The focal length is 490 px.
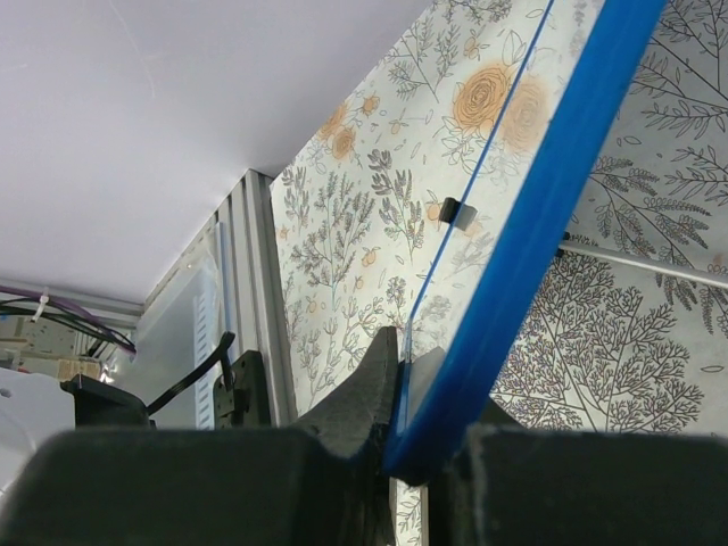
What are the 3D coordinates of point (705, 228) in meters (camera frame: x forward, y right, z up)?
(0.187, 0.140, 0.018)

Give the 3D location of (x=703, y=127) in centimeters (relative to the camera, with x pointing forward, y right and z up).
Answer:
(19.7, 14.6, 6.3)

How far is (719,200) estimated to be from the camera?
0.186 metres

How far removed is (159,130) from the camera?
485 millimetres

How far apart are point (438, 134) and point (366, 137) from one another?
0.266 feet

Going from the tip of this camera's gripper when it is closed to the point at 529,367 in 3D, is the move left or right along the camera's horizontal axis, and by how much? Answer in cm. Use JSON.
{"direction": "right", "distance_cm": 6.6}

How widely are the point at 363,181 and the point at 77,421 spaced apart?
0.786 ft

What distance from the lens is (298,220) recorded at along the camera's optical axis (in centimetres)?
43.8

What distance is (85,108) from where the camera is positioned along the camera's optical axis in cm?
45.6

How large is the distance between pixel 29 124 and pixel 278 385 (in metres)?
0.321

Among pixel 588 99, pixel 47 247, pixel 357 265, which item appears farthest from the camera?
pixel 47 247

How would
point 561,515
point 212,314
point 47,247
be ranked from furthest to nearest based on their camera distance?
1. point 47,247
2. point 212,314
3. point 561,515

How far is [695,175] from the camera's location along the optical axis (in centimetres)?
19.5

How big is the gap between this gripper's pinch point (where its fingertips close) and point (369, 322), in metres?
0.183

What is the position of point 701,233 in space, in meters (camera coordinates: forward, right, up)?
(0.188, 0.138, 0.016)

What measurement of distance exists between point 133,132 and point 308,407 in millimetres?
314

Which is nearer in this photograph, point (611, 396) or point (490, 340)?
point (490, 340)

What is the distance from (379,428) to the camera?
0.076m

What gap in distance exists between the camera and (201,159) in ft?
1.711

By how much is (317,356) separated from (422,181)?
14.7 cm

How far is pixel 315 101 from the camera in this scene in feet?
1.593

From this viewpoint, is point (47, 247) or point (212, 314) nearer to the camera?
point (212, 314)

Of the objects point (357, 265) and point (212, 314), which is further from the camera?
point (212, 314)

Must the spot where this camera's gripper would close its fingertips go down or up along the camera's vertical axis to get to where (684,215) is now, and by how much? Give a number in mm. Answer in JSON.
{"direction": "up", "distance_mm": 44}

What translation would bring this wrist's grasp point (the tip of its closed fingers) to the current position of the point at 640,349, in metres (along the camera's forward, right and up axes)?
(0.046, 0.102, -0.012)

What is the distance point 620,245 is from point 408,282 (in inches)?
5.24

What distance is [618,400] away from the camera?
197mm
